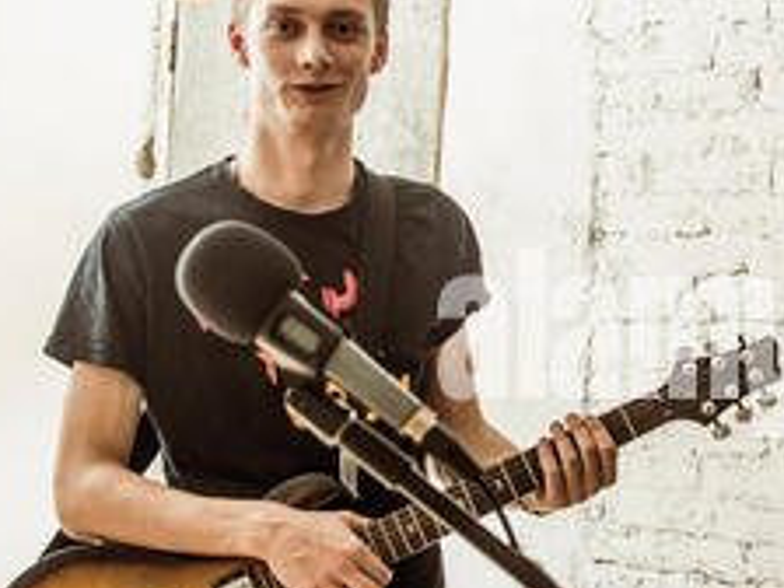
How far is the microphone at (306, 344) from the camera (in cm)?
117.8
